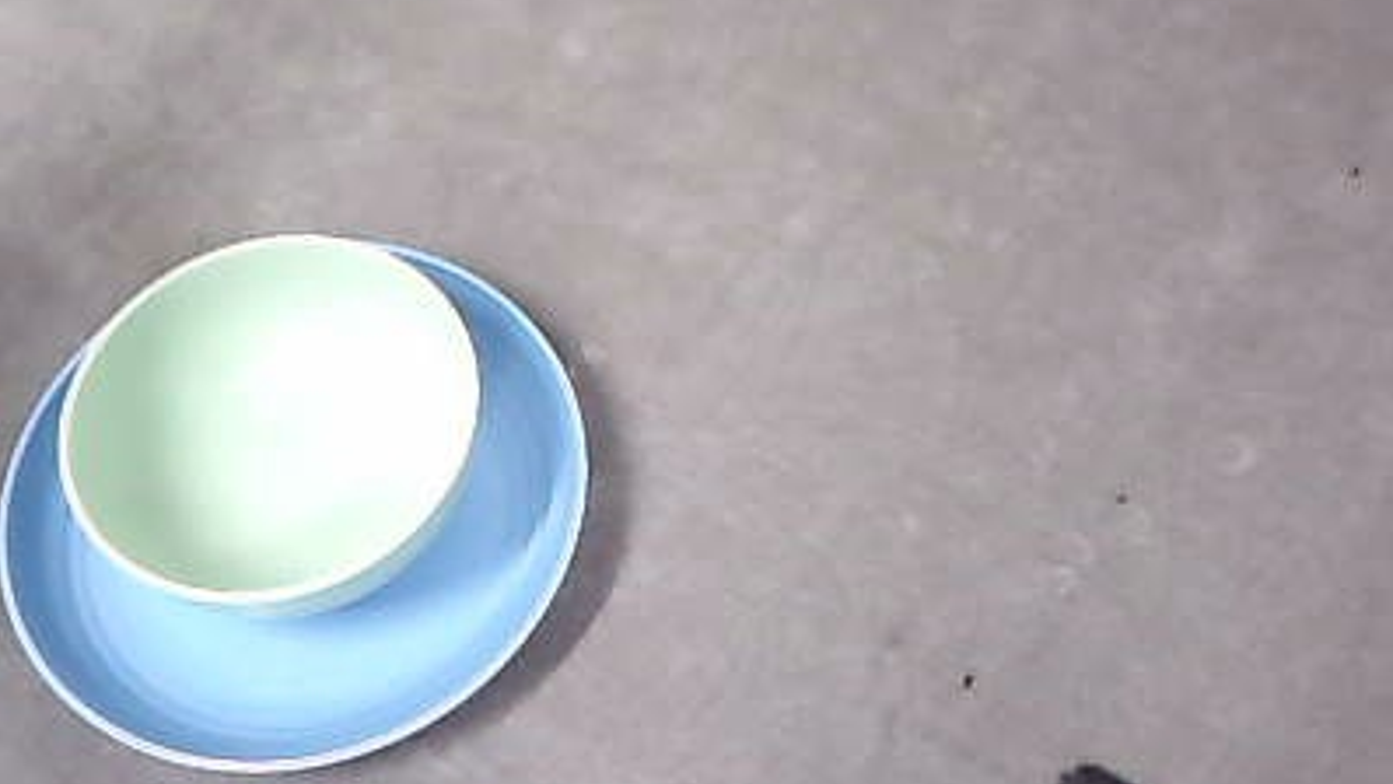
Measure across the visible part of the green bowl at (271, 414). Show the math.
Real size: about 13.3 cm
Opposite edges: (64, 423), (474, 423)
Size in pixels = 474 - 64 = 410 px
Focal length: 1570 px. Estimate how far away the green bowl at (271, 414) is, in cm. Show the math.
Depth = focal length * real size / size in pixels = 1570 * 13.3 / 410 = 50.9 cm
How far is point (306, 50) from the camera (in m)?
0.65
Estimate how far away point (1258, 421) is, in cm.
50.7
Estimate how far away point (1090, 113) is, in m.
0.57
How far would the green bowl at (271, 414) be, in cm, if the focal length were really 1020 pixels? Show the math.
Depth = focal length * real size / size in pixels = 1020 * 13.3 / 410 = 33.1 cm
